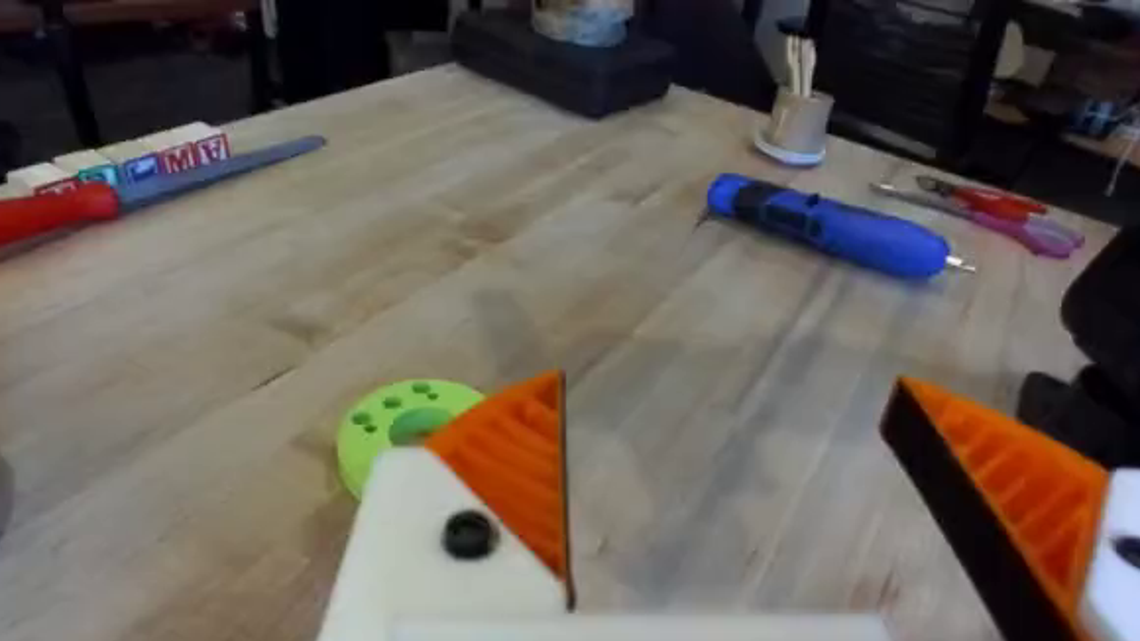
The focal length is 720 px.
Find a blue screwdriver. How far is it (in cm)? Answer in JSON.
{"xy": [865, 236], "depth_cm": 59.9}
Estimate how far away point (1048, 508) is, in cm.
13.3
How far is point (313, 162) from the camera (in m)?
0.636
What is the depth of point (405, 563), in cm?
14.8
